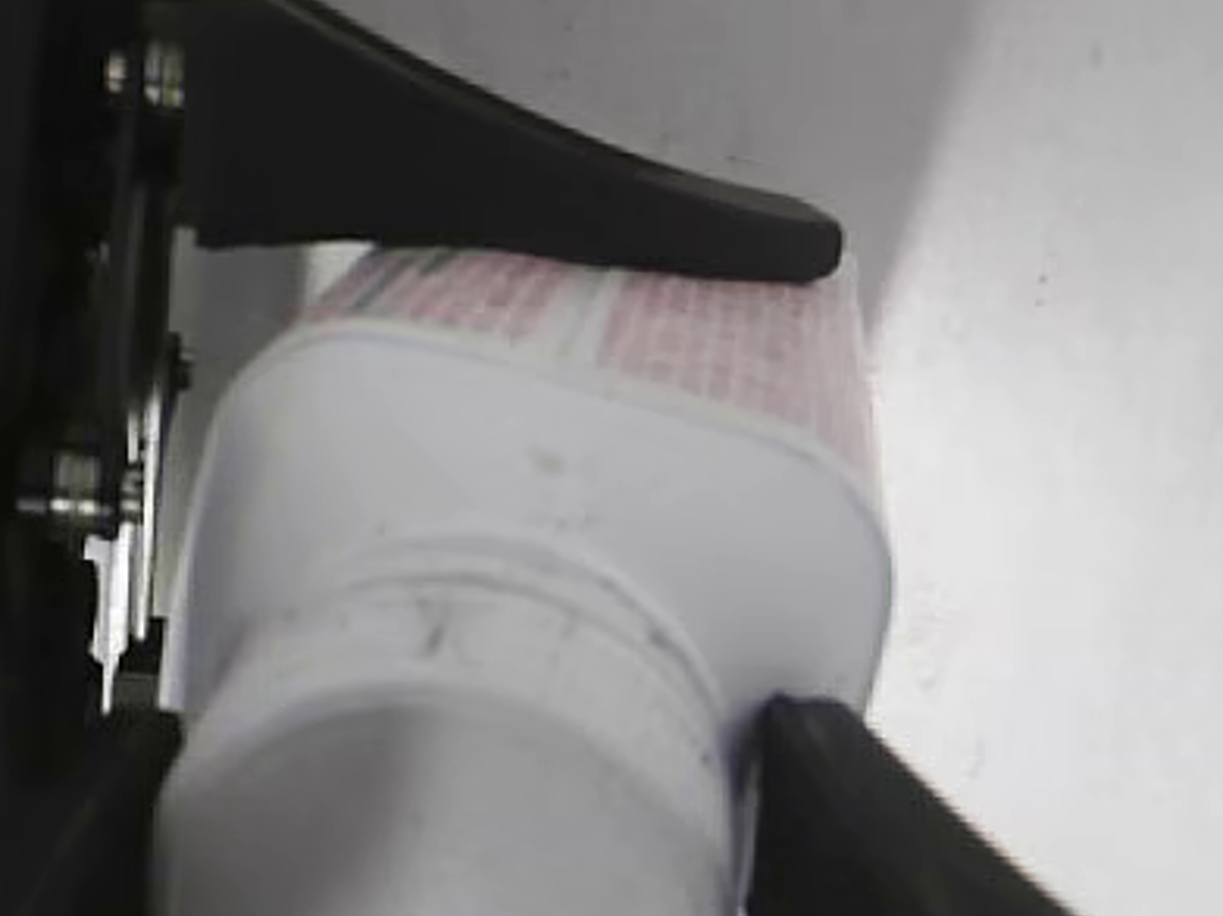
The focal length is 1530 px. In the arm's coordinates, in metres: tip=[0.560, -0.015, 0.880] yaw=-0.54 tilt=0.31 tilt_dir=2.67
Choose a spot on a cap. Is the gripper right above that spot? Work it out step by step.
Cap: pixel (439, 901)
Where the gripper would land: (477, 821)
Gap right in the picture: about 0.004 m
Gap up in the picture: about 0.012 m (as if seen from straight overhead; perspective puts the point's pixel below the landing spot)
Picture right, in the arm's axes = (cos(yaw), sin(yaw)) = (cos(-0.54), sin(-0.54)) = (0.858, -0.514)
Picture up, in the arm's axes = (-sin(yaw), cos(yaw)) = (0.514, 0.858)
Move = gap right * picture right + gap up * picture up = 0.004 * (0.858, -0.514) + 0.012 * (0.514, 0.858) = (0.010, 0.008) m
New position = tip + move = (0.560, -0.015) + (0.010, 0.008) = (0.570, -0.007) m
Distance to move = sqrt(0.010^2 + 0.008^2) = 0.013 m
Lined up (within 0.02 m)? 0.013 < 0.02, so yes
